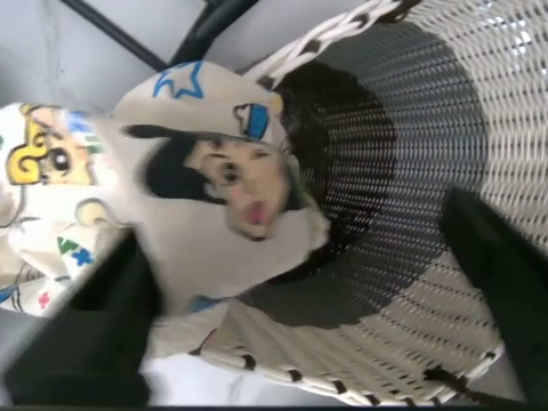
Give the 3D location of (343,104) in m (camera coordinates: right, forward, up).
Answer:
(0.118, 0.626, 0.173)

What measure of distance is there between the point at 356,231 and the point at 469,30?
0.35m

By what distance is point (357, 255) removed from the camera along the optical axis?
0.60 metres

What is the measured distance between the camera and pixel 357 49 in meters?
0.48

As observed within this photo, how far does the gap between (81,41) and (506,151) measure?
24.76 inches

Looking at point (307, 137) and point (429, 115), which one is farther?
point (307, 137)

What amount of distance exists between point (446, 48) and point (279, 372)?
1.432 feet

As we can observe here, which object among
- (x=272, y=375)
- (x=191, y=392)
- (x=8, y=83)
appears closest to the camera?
(x=272, y=375)

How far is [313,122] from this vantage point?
26.84 inches

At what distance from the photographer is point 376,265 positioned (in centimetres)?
55.9

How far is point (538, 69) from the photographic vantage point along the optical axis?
42.3 cm

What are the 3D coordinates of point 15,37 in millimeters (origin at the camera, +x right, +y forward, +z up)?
(-348, 498, 227)

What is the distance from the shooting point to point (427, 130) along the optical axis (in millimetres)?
588

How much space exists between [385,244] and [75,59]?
1.774 ft

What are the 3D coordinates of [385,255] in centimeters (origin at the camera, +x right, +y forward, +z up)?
(17.3, 56.8, -7.7)

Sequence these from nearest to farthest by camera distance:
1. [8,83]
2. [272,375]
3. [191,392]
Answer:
[272,375] → [8,83] → [191,392]

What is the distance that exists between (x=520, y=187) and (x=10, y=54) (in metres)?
0.71

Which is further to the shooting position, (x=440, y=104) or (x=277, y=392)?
(x=277, y=392)

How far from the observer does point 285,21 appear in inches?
27.03

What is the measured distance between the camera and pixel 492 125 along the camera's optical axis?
1.682ft

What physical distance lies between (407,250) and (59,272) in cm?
47.8

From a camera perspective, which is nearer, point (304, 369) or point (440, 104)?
point (304, 369)

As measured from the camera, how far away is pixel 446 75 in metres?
0.49
